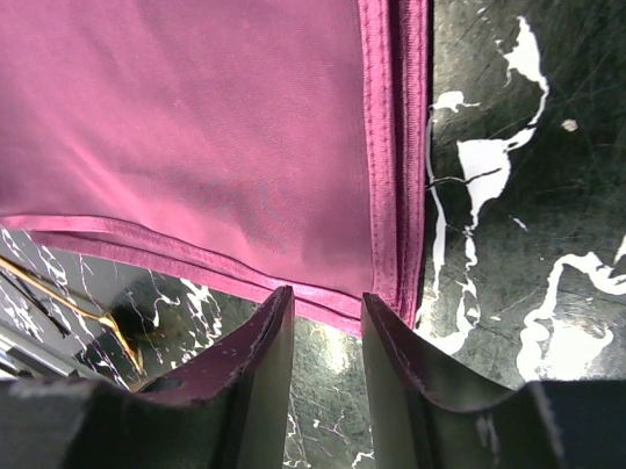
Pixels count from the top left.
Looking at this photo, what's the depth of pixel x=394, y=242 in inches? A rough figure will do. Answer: Pixel x=394, y=242 sits about 6 in away.
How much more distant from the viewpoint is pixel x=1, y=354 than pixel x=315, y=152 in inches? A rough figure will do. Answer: Depth difference is 19 in.
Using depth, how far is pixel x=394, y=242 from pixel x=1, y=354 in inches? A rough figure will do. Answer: About 26 in, straight-line.
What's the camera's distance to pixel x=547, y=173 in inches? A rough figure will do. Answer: Depth: 4 in.
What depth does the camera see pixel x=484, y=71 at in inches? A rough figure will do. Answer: 4 in, roughly.
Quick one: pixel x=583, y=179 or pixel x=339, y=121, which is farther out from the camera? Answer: Pixel x=339, y=121 is deeper.
